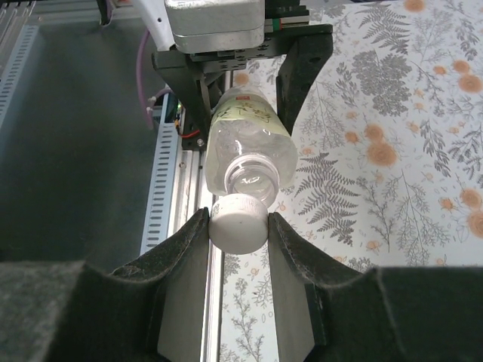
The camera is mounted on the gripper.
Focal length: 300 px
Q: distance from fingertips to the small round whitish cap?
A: 1.4 cm.
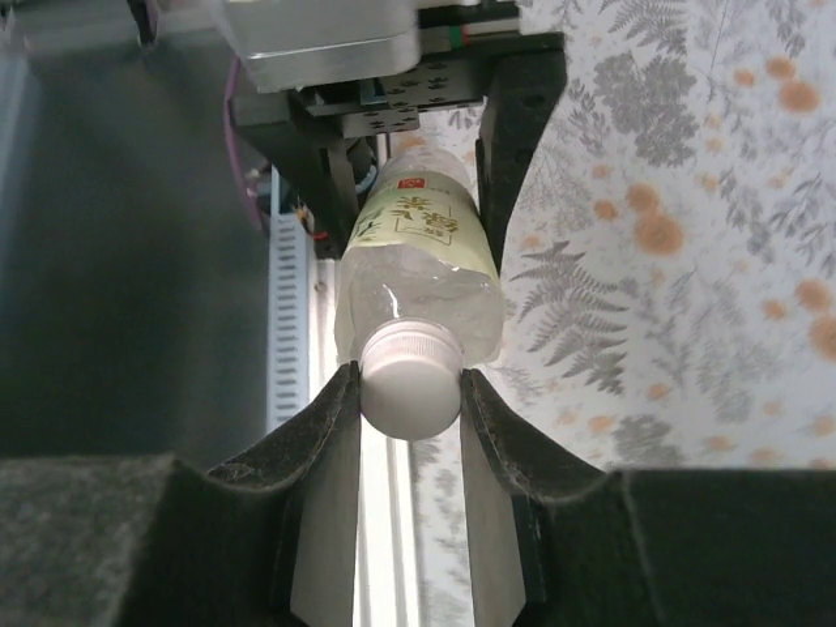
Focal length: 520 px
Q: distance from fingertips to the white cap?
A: 1.4 cm.
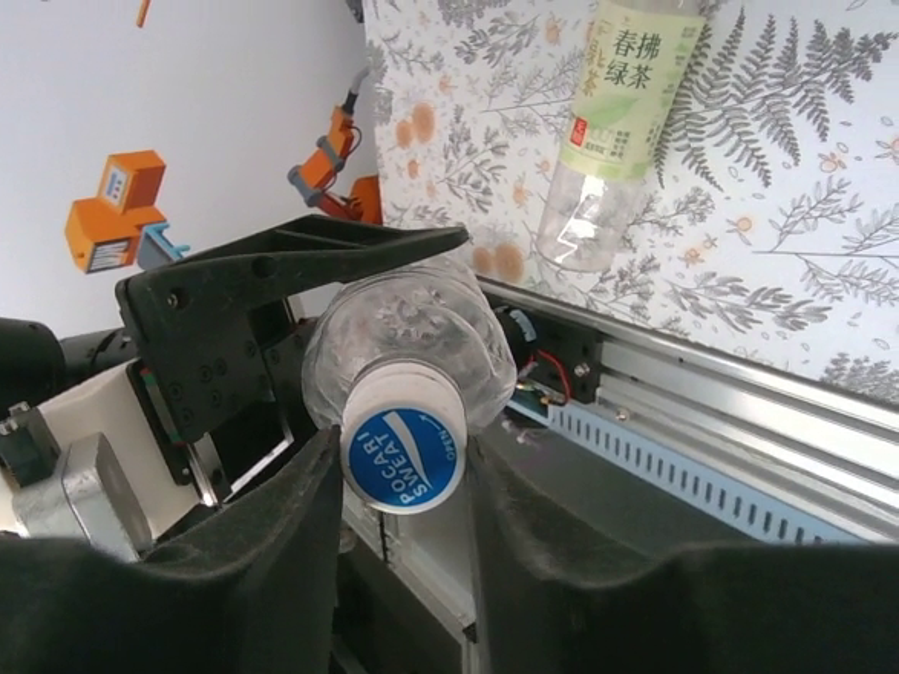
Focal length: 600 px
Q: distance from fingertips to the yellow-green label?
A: 31.7 cm.
